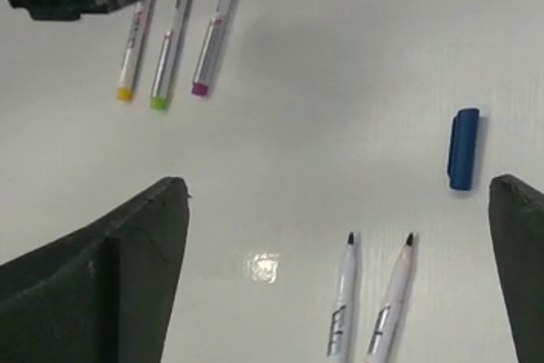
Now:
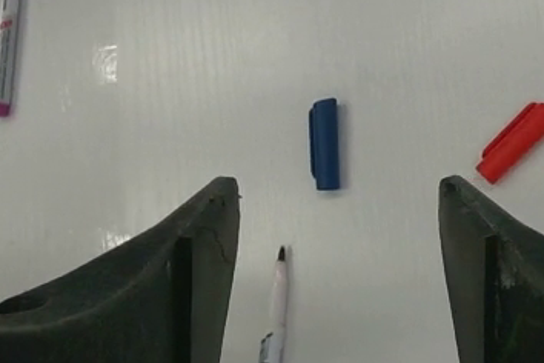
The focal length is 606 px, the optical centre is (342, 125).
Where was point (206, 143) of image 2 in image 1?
[361, 136]
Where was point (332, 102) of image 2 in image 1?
[475, 112]
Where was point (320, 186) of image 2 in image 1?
[453, 185]
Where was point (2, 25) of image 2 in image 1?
[214, 23]
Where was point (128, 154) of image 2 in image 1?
[295, 137]
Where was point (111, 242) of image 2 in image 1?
[269, 208]
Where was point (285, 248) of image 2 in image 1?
[413, 234]
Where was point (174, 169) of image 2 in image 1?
[331, 155]
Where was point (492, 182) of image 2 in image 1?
out of view
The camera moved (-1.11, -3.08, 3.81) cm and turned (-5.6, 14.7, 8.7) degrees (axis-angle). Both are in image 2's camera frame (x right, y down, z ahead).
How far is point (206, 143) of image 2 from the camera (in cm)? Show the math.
In image 1: (361, 136)
Lens distortion: small
With the camera's turn undone = (361, 136) rotated by (5.6, -14.7, -8.7) degrees = (200, 85)
Parallax in y = 85 - 143 = -58 px
Pixels from centre = 85 - 125 = -40 px
Depth = (focal length × move down - pixels from centre × move ahead) / parallax = (606 × (-3.08) - (-40) × 3.81) / (-58) = (-1866.48 - (-152.4)) / (-58) = -1714.08 / (-58) = 29.6 cm
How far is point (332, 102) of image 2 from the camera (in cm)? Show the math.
In image 1: (475, 112)
Lens distortion: small
With the camera's turn undone = (475, 112) rotated by (5.6, -14.7, -8.7) degrees = (310, 45)
Parallax in y = 45 - 102 = -57 px
Pixels from centre = 45 - 125 = -80 px
Depth = (focal length × move down - pixels from centre × move ahead) / parallax = (606 × (-3.08) - (-80) × 3.81) / (-57) = (-1866.48 - (-304.8)) / (-57) = -1561.68 / (-57) = 27.4 cm
